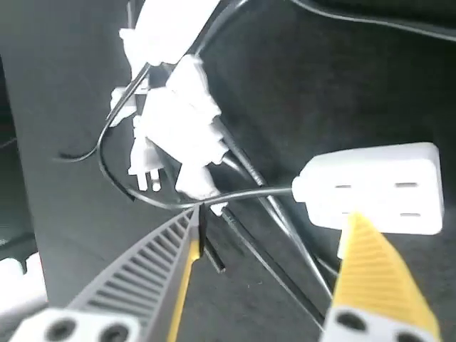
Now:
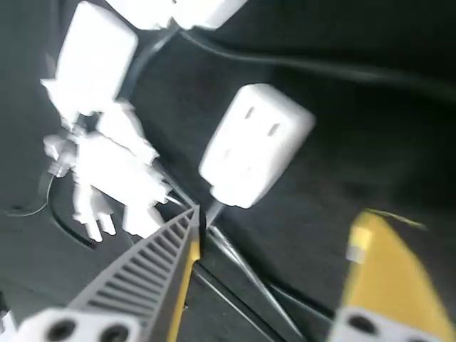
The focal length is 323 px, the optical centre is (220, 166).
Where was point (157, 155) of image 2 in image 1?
[219, 113]
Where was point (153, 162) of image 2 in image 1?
[214, 119]
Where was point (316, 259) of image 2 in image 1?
hidden
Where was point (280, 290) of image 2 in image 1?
[326, 265]
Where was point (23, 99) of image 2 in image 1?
[89, 44]
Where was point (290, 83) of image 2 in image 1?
[386, 48]
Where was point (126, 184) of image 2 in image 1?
[186, 138]
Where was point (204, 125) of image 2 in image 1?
[276, 87]
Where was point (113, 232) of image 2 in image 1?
[158, 188]
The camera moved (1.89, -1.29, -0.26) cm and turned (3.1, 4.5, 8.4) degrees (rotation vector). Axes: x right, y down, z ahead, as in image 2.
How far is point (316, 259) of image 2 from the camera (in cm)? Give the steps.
In image 1: hidden, so can't triangulate
Depth ≈ 15.7 cm
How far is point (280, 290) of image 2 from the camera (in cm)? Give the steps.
In image 1: (326, 265)
Lens distortion: small
With the camera's turn undone = (326, 265) rotated by (-3.1, -4.5, -8.4) degrees = (315, 267)
Parallax in x = 315 - 280 = 35 px
Pixels from centre = 315 - 220 = 95 px
Depth = (focal length × move right - pixels from centre × move ahead) / parallax = (323 × 1.89 - 95 × (-0.26)) / 35 = (610.47 - (-24.7)) / 35 = 635.17 / 35 = 18.1 cm
